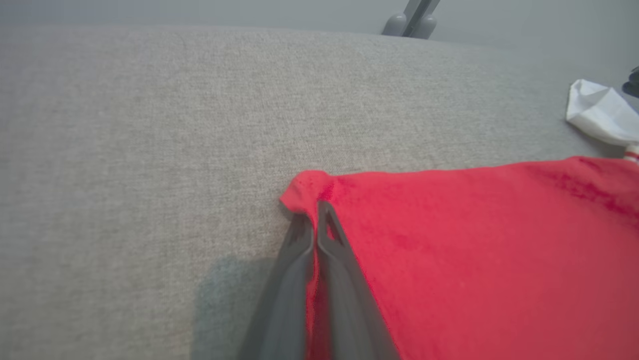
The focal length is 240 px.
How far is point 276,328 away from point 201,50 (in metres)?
0.154

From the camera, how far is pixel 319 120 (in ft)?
0.443

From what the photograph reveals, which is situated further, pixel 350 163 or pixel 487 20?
pixel 487 20

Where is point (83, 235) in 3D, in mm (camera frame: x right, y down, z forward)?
(-83, 16, 82)

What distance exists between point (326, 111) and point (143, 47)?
0.108 metres

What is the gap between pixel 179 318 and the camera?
79 mm

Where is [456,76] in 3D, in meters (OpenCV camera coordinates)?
(0.110, -0.092, 0.193)

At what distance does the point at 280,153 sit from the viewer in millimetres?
118

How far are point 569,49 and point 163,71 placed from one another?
999 mm

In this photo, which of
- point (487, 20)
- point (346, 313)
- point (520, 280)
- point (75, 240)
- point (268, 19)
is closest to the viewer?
point (346, 313)

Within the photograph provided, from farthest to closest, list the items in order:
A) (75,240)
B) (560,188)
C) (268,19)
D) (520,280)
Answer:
(268,19)
(560,188)
(520,280)
(75,240)

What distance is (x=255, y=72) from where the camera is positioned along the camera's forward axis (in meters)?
0.142

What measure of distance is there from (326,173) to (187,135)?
6.6 cm

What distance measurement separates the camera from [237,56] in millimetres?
145

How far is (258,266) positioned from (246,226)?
0.65 inches

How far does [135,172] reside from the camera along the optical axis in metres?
0.096

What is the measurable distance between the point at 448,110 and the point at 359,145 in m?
0.084

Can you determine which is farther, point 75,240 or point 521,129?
point 521,129

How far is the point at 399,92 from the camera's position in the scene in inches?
6.59

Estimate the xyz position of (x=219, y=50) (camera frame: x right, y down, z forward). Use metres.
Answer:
(-0.061, -0.085, 0.145)

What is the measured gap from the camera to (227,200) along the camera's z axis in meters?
0.101

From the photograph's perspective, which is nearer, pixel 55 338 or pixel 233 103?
pixel 55 338

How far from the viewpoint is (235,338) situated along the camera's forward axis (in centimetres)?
8.0
